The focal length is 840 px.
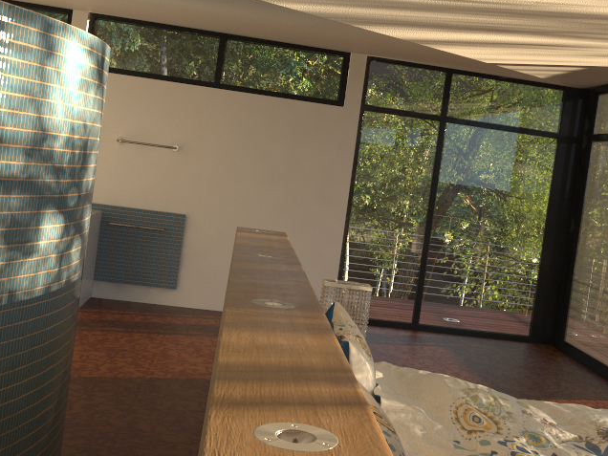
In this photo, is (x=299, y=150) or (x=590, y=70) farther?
(x=299, y=150)

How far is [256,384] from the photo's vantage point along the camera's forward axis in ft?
5.58

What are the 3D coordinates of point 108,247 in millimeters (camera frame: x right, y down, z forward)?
(-1711, 165, 7597)

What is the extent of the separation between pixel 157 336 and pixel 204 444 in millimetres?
5177

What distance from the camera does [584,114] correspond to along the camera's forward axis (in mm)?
7898

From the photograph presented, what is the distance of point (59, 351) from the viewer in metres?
2.80

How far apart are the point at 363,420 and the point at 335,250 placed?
6.21 metres

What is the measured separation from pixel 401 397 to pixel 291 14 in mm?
1721

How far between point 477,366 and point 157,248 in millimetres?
2981

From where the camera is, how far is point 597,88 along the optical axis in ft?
25.0

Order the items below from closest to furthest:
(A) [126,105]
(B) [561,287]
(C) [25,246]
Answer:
(C) [25,246] < (A) [126,105] < (B) [561,287]

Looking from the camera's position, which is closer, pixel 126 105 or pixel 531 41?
pixel 531 41

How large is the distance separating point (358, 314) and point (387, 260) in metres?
3.70

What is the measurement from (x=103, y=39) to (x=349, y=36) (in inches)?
137

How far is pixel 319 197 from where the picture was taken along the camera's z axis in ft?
25.3

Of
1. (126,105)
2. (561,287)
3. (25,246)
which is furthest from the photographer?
(561,287)

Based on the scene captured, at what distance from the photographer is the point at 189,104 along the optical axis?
756cm

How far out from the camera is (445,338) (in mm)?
7720

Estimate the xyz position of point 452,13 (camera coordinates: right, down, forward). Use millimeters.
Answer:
(613, -884, 3425)

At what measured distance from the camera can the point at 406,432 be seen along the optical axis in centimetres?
263

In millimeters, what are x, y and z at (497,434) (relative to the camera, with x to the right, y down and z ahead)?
(627, 669, 2723)

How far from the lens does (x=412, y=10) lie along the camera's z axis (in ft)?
10.9

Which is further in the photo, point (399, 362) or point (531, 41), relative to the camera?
point (399, 362)
